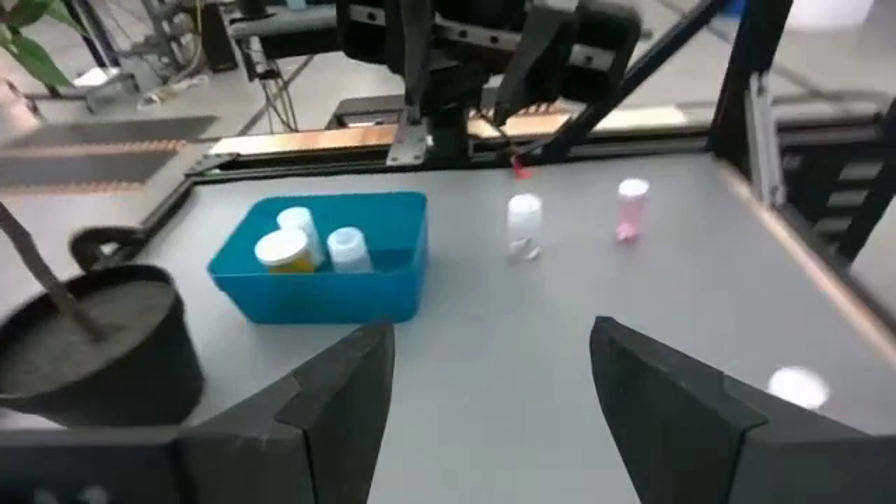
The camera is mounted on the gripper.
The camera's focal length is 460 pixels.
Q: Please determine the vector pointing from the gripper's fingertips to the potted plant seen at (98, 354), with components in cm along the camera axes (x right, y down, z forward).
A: (-24.3, 4.6, 18.7)
